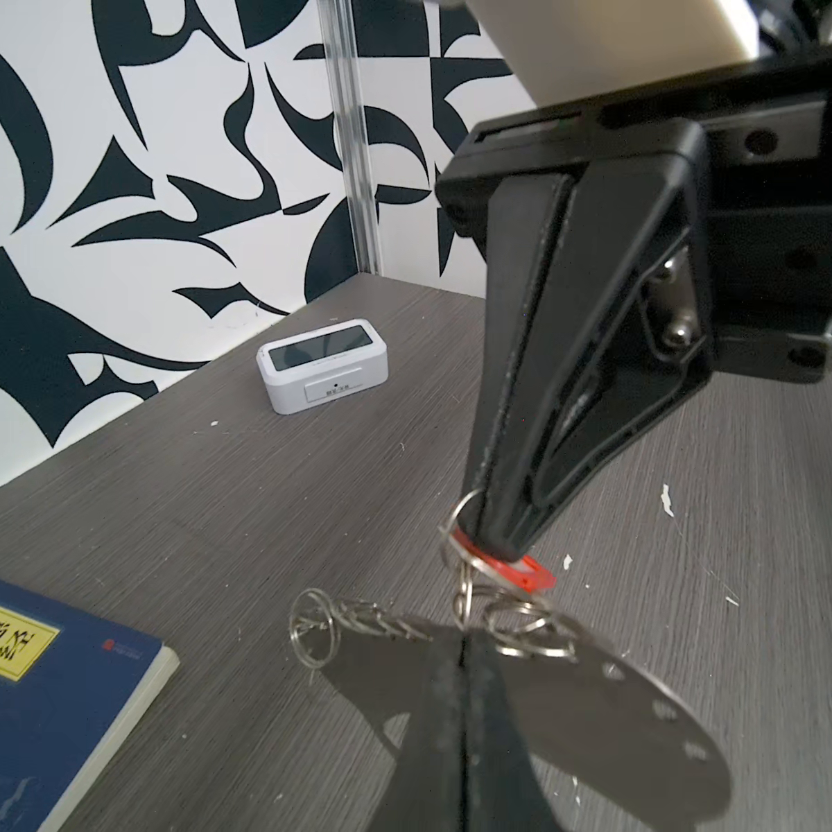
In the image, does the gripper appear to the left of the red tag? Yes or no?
yes
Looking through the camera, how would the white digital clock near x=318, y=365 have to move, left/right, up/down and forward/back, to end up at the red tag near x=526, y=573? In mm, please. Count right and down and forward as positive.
[166, 70, -397]
